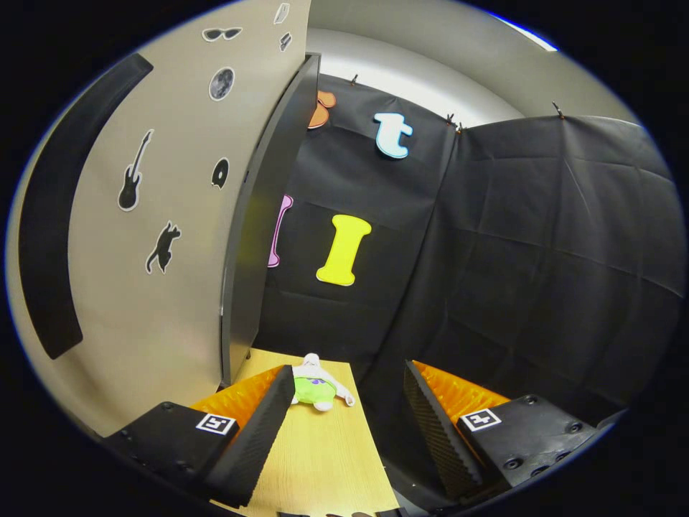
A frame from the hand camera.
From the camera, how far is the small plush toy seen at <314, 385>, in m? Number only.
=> 0.460
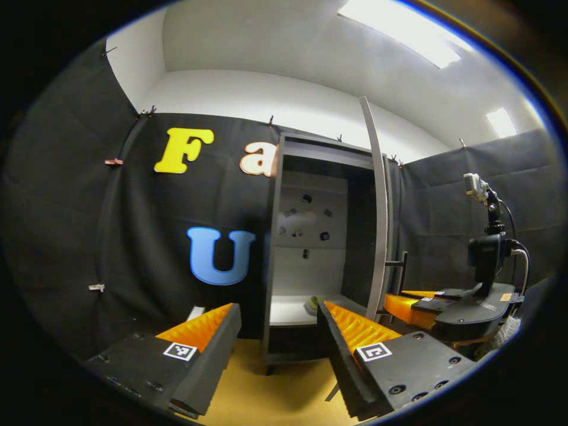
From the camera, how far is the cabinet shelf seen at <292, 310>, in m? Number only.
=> 0.567
